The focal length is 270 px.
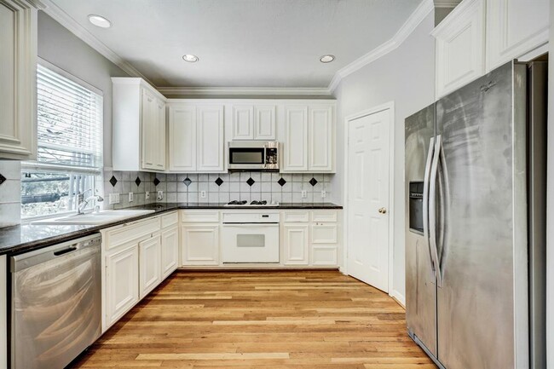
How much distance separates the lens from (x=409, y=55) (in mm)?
2508

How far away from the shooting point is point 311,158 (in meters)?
3.86

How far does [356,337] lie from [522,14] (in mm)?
2214

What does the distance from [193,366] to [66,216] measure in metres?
1.74

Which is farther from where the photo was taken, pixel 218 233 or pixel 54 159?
pixel 218 233

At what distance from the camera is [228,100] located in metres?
3.85

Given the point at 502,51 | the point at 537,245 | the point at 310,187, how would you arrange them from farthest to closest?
1. the point at 310,187
2. the point at 502,51
3. the point at 537,245

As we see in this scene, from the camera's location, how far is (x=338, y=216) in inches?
142

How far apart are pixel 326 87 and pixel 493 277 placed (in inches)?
135

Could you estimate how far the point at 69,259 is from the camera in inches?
65.4

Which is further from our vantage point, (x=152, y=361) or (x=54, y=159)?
(x=54, y=159)

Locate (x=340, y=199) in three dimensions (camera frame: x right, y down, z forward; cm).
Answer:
(86, 21, 364)

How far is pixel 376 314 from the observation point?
2.45m

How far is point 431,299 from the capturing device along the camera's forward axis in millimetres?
1700

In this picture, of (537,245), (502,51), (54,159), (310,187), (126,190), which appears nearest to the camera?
(537,245)

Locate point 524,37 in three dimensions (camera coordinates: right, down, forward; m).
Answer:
(1.16, -0.69, 1.26)

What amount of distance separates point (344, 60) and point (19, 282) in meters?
3.42

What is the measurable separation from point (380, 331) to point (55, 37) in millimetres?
3634

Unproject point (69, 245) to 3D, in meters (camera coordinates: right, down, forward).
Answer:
(-1.28, 0.37, 1.66)

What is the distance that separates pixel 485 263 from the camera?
125 centimetres

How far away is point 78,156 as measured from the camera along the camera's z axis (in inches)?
101

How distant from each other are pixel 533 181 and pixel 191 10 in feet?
8.34

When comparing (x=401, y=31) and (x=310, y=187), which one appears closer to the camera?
(x=401, y=31)
